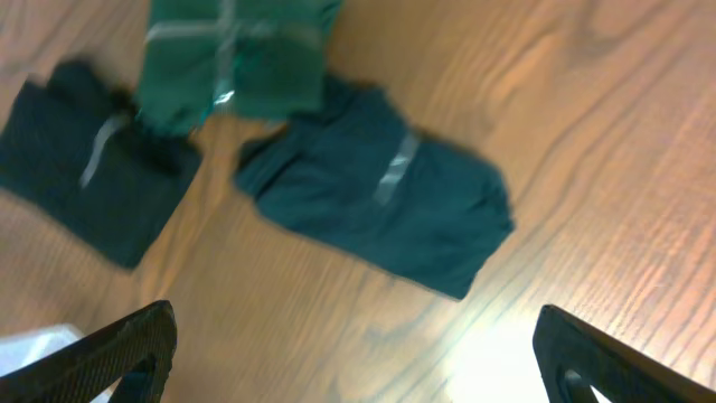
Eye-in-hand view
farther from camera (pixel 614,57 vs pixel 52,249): pixel 52,249
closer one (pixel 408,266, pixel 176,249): pixel 408,266
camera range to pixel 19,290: 37 cm
